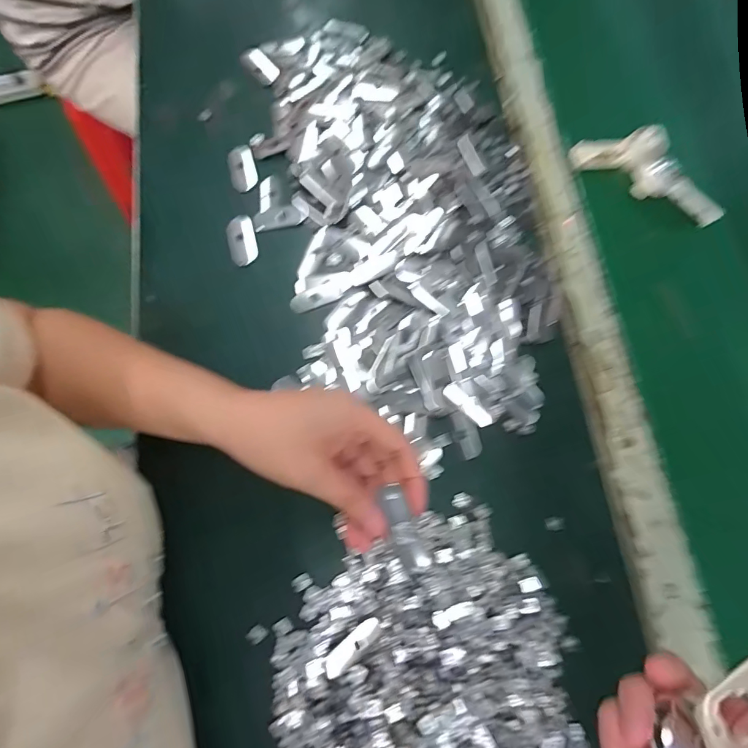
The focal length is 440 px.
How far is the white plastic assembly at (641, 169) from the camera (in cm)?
46.2
